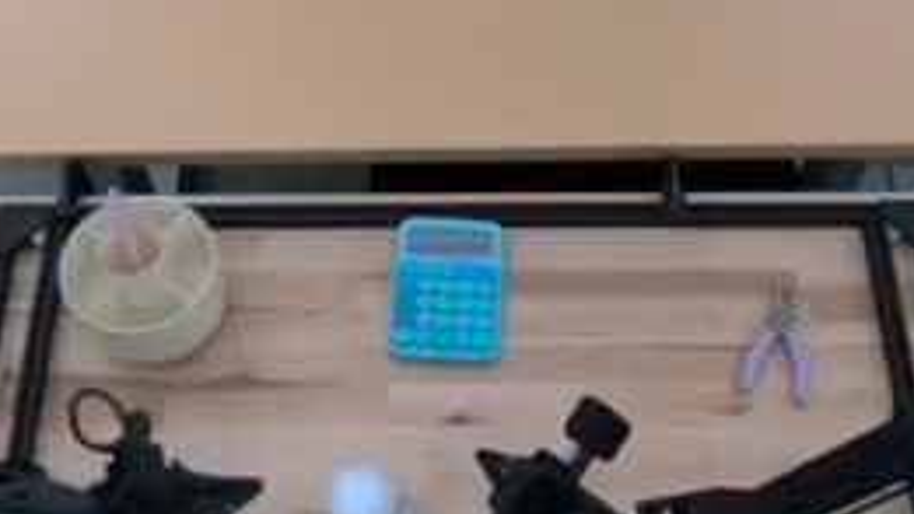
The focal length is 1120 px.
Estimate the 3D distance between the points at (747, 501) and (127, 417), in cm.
51.2
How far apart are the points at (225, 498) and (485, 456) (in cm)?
22.2
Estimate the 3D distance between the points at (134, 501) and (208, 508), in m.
0.083
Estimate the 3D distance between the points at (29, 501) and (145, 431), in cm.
14.7
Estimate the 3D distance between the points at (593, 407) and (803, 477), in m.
0.191
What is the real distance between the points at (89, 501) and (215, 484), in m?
0.104
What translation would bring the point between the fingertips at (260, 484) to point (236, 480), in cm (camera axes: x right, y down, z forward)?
-1.9, -0.4, -1.3
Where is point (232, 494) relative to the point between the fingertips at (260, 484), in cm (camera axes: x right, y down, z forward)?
-2.0, 0.7, -2.2
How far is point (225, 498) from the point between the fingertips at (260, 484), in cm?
3.8
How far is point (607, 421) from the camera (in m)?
0.892
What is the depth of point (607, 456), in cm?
91.8
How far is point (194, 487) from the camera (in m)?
0.936
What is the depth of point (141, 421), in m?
0.945
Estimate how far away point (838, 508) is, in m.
0.733
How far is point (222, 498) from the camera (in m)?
0.939
